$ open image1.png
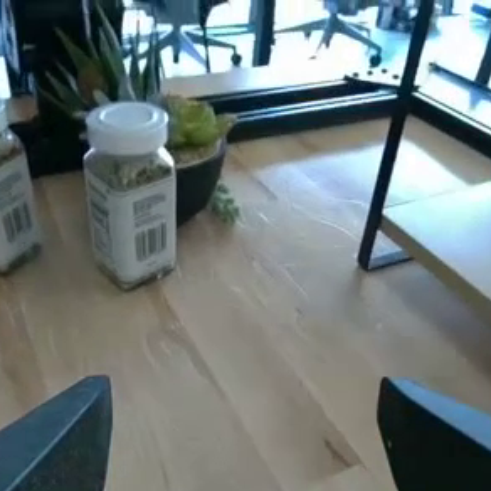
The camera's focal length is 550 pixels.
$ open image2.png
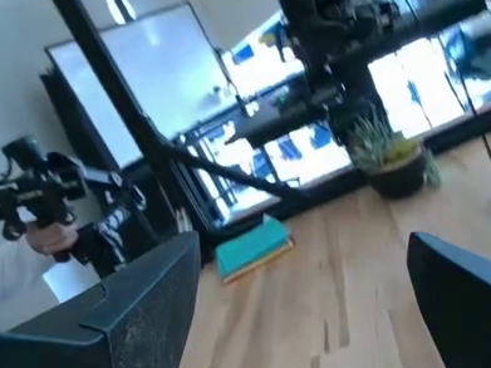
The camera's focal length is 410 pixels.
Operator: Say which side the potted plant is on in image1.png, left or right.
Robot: Left.
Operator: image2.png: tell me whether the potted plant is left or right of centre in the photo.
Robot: Right.
